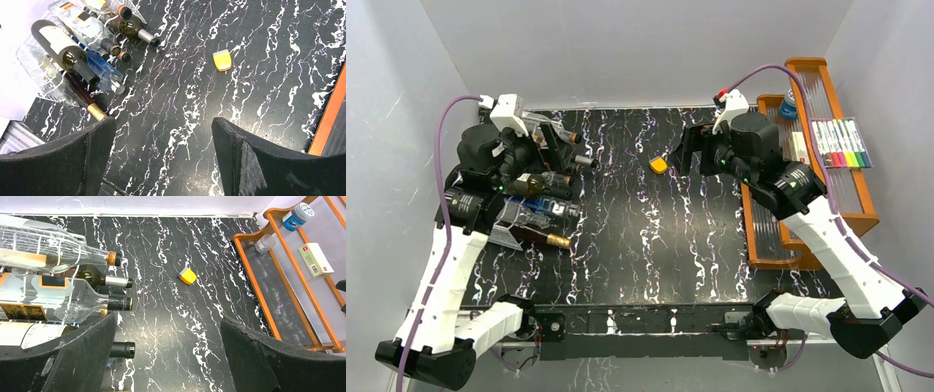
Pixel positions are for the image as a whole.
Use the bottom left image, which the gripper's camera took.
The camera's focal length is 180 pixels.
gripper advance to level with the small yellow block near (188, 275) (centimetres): 33.6
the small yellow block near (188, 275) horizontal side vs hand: right
